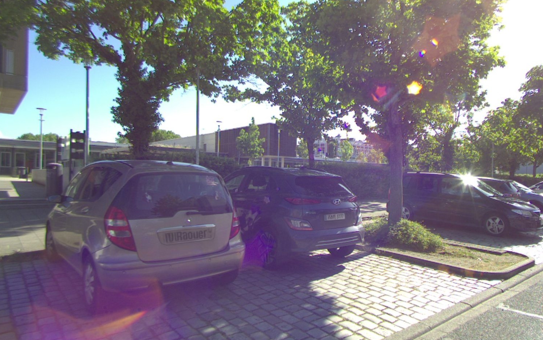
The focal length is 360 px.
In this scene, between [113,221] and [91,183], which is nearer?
[113,221]

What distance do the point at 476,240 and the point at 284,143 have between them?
47.1m

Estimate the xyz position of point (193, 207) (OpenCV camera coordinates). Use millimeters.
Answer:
(-861, 403, 4049)

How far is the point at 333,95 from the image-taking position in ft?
29.6

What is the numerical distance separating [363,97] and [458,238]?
155 inches

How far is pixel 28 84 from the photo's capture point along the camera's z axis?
1810 cm

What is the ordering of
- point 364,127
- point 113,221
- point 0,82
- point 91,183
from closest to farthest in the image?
point 113,221, point 91,183, point 0,82, point 364,127

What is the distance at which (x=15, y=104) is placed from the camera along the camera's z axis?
2214 centimetres

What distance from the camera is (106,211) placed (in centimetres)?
377

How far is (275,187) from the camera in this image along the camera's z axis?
18.9 feet

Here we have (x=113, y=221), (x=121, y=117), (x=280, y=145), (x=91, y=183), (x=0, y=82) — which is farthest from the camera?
(x=280, y=145)

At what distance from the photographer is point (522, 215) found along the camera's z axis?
8672 millimetres

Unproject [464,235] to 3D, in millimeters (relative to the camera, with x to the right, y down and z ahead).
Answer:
(4781, 1556, 8712)

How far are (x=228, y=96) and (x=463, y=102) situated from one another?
2164cm

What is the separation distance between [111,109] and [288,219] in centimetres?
980

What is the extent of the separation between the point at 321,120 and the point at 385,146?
7401 millimetres

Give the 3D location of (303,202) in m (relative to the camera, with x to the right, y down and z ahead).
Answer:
(0.49, 0.46, 5.35)

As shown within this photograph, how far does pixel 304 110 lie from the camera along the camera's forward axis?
57.3 feet

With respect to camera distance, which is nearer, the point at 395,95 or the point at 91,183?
the point at 91,183

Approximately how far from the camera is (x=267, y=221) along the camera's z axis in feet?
19.4

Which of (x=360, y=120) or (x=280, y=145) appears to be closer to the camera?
(x=360, y=120)

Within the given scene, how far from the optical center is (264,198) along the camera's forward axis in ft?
19.1

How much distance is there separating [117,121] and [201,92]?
3063mm
